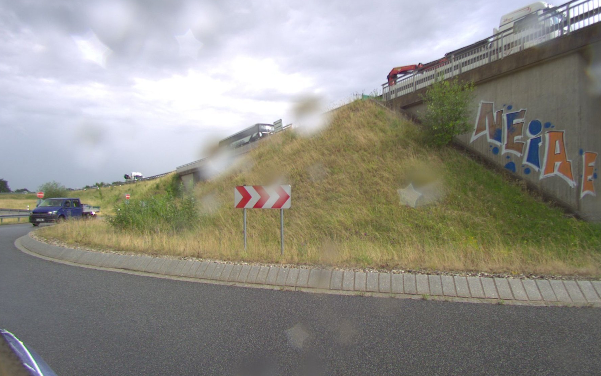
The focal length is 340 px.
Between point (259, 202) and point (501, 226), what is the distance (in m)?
6.26

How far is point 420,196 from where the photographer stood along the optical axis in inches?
400

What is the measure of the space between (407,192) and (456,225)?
76.4 inches

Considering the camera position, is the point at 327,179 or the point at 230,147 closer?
the point at 327,179

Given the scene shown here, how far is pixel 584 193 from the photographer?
10.8 metres

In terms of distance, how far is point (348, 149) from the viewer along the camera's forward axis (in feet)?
44.2

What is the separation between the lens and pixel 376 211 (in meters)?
9.80

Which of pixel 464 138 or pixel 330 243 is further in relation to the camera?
pixel 464 138

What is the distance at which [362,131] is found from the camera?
14.3 metres

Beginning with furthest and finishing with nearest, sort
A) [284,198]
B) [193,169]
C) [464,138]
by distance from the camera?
[193,169] > [464,138] > [284,198]

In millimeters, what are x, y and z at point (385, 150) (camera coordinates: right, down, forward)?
(3224, -1356, 12756)

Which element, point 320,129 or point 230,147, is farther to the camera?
point 230,147

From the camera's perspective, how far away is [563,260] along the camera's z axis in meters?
5.81

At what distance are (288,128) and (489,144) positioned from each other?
13016 mm

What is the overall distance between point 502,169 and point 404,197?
519 cm

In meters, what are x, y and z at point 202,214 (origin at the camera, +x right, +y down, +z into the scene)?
(-4.25, 1.13, 14.49)

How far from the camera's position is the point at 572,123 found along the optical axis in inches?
433

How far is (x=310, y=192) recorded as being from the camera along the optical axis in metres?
11.6

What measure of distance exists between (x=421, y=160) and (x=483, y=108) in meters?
4.10

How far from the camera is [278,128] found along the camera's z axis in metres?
24.7

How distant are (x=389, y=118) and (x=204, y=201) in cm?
1007

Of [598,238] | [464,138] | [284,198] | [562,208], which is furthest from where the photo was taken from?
[464,138]

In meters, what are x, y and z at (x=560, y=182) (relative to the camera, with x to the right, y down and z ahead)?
(8.64, -0.16, 11.24)
